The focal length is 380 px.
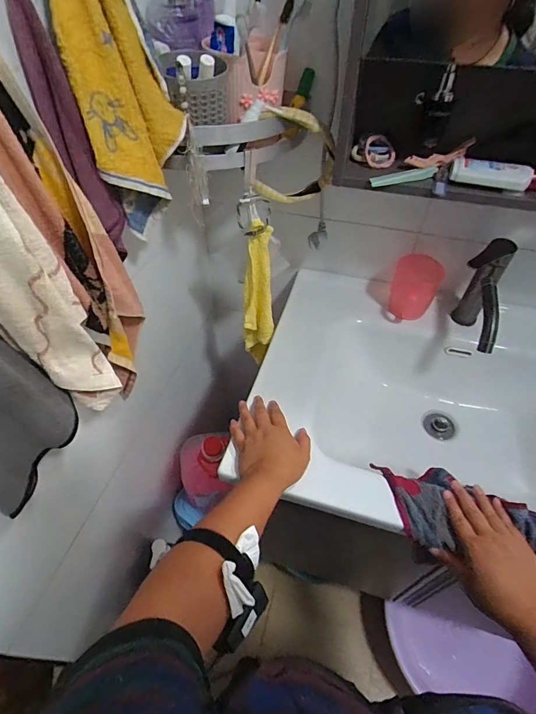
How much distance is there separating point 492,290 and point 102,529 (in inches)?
36.99

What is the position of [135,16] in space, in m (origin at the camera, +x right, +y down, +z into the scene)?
(-0.146, -0.376, 0.422)

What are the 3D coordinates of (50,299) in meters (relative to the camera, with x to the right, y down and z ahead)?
(-0.204, -0.054, 0.360)

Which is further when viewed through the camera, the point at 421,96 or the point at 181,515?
the point at 181,515

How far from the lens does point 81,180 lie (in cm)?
45.5

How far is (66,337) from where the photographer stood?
0.398 m

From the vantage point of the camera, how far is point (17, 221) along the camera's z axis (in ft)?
1.056

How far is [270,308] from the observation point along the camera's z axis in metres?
0.750

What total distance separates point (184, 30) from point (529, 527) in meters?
0.807

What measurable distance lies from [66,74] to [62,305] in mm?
243

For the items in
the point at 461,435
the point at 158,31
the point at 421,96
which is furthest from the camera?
the point at 461,435

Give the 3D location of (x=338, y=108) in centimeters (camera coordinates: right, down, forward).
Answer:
(10.7, -38.0, 58.6)

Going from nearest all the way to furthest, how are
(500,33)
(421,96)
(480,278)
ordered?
(421,96) → (480,278) → (500,33)

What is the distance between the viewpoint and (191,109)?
0.501 meters

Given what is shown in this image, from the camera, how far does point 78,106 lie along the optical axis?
41.3cm

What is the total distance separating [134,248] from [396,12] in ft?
3.022

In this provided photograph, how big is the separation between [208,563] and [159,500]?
0.697 meters

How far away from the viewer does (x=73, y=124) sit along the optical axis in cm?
42.0

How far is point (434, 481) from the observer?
0.578m

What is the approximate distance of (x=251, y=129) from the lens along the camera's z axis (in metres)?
0.554

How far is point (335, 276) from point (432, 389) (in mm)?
322

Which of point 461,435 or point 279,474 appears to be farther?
point 461,435

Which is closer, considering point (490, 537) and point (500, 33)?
point (490, 537)
